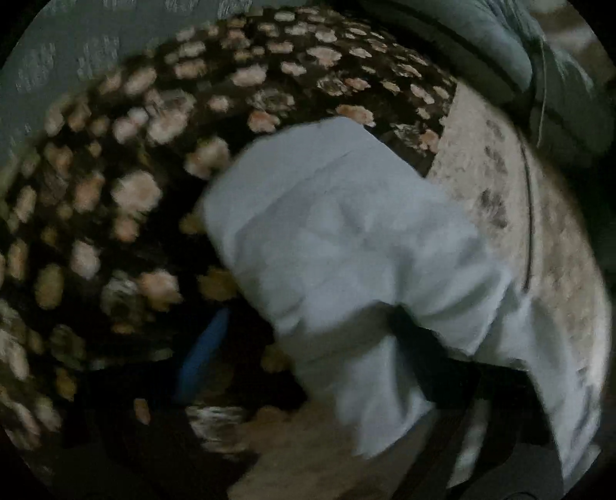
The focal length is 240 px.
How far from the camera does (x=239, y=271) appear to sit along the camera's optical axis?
0.388 ft

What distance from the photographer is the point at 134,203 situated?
13.5cm

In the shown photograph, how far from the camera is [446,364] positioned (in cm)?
7.0

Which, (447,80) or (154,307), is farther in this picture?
(447,80)

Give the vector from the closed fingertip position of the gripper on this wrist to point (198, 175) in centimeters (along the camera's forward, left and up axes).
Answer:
(2.3, 7.7, 8.8)

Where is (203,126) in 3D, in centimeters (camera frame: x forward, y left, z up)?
(16.5, 8.5, 10.2)

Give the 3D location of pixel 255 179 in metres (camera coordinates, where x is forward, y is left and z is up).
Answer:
(0.127, 0.028, 0.039)

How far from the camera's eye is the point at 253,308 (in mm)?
132

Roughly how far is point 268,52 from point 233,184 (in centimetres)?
22.7

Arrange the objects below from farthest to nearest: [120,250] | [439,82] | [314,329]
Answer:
[439,82] → [120,250] → [314,329]

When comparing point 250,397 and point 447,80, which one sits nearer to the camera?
point 250,397

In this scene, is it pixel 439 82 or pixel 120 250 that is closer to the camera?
pixel 120 250

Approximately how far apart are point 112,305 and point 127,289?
0.056 feet

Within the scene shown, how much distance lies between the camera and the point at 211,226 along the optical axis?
120 millimetres

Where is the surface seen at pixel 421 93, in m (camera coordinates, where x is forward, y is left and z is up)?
(0.236, -0.152, 0.206)

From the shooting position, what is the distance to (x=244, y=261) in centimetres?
11.7

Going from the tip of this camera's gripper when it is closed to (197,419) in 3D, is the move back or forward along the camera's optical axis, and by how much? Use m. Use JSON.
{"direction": "back", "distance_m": 0.029}

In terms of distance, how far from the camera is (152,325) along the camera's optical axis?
11.8 centimetres

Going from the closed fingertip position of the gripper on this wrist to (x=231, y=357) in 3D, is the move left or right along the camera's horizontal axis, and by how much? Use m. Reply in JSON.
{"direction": "left", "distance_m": 0.041}

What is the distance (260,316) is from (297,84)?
8.60 inches

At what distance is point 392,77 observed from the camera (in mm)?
239

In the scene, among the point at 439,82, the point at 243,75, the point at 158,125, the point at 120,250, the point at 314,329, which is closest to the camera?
the point at 314,329

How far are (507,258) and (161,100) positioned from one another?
0.36 meters

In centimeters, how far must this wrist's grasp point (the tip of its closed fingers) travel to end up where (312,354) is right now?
3.0

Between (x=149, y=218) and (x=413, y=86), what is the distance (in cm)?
33.6

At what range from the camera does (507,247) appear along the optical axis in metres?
0.17
